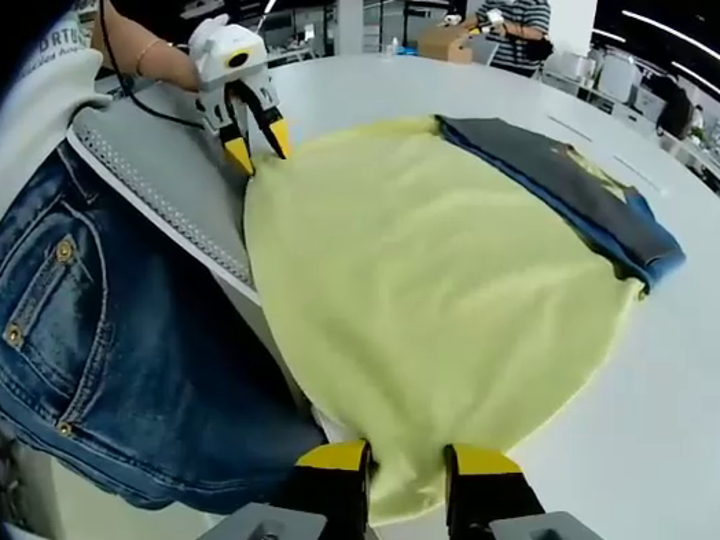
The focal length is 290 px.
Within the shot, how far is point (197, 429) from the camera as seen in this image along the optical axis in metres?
0.154

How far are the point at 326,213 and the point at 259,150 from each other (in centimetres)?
21.2

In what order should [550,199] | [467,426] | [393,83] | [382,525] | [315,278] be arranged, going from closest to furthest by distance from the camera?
[382,525]
[467,426]
[315,278]
[550,199]
[393,83]

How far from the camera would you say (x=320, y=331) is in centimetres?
15.1

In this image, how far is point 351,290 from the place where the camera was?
166mm

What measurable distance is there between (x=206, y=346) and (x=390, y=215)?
0.163 metres

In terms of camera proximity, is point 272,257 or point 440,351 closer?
point 440,351

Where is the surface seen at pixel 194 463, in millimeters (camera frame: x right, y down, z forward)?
(-124, 128, 147)

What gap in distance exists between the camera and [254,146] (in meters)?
0.372

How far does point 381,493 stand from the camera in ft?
0.299

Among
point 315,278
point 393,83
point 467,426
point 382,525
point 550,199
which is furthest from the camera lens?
point 393,83

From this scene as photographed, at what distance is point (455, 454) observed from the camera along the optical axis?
8.7cm

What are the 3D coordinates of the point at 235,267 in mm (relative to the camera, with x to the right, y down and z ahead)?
(-80, -4, 176)

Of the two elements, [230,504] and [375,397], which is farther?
[230,504]

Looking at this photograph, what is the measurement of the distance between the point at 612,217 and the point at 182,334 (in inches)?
14.51

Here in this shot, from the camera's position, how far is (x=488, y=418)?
10.8cm

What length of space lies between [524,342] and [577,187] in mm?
219

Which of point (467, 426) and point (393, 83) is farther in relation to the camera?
point (393, 83)

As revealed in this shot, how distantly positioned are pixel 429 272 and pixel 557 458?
0.125 m

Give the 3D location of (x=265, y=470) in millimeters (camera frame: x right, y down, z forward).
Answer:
(-99, 187, 223)

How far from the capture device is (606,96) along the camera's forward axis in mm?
1408

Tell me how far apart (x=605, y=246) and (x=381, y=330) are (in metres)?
0.196

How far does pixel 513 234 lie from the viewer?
0.187m
